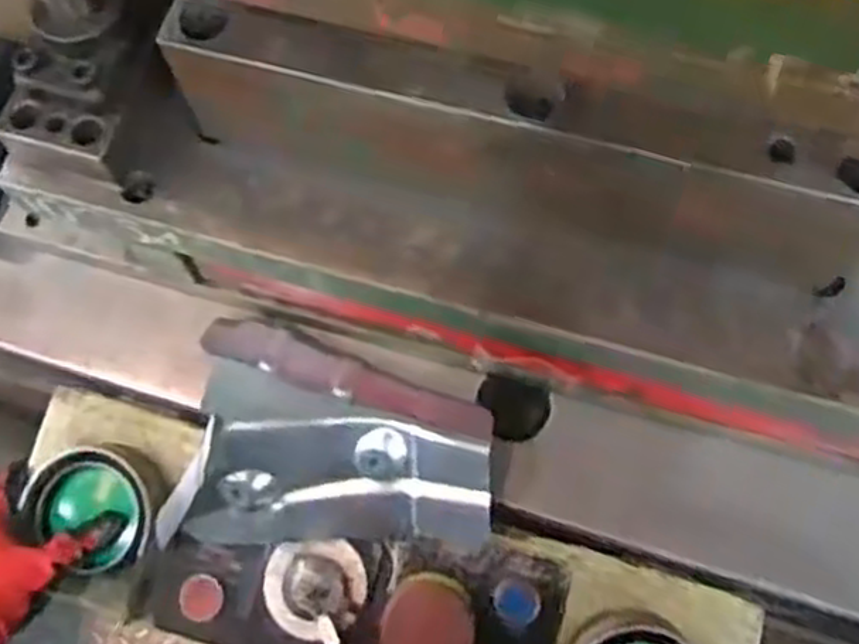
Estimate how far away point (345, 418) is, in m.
0.57
